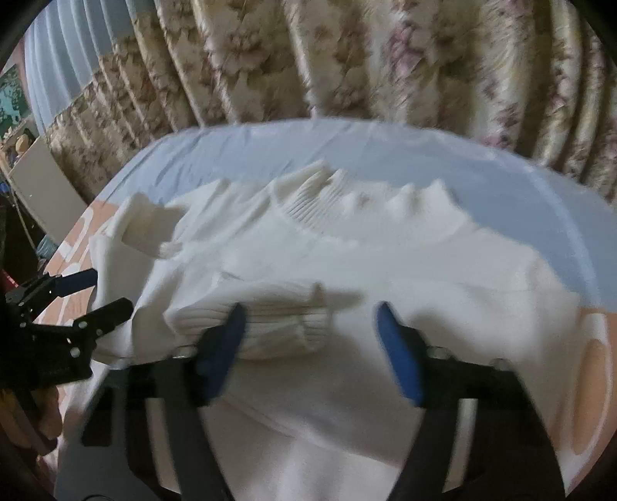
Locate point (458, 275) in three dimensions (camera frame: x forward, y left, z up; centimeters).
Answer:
(14.6, -10.7, -2.1)

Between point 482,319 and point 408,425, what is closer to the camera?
point 408,425

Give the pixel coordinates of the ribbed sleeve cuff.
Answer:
(286, 320)

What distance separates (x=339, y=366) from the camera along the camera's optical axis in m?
0.126

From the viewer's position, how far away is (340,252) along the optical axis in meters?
0.178

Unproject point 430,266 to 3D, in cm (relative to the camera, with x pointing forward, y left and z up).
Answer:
(15.5, -8.8, -1.5)

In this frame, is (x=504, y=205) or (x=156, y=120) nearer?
(x=504, y=205)

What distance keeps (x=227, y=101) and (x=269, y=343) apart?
59.7 cm

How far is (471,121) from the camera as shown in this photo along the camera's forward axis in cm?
38.9

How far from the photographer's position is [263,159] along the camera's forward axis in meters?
0.292

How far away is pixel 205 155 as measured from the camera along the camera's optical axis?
337mm

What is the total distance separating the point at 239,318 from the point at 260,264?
0.272 feet

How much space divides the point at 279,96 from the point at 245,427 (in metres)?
0.693

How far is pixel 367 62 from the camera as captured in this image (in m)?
0.420

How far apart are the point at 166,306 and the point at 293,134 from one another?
0.282m

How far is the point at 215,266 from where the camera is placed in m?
0.187

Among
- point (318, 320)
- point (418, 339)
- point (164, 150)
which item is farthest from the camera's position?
point (164, 150)

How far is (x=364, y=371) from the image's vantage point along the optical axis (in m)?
0.122
